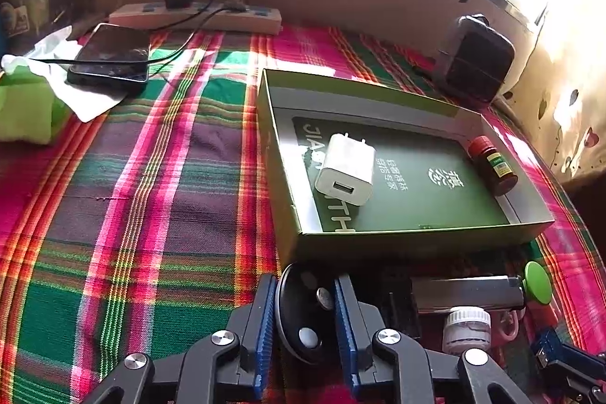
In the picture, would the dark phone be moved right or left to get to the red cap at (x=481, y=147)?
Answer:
right
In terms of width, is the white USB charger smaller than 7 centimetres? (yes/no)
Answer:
yes
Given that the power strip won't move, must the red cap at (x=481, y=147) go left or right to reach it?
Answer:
left
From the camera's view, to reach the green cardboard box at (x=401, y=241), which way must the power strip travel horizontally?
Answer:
right
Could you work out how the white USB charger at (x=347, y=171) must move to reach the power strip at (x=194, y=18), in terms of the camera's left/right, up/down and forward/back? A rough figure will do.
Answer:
17 centimetres left, 24 centimetres up and 15 centimetres forward
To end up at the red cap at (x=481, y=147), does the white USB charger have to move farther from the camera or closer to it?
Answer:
farther
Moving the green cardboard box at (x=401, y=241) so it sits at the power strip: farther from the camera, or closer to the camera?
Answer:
farther
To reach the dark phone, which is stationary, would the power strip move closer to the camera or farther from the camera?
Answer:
closer
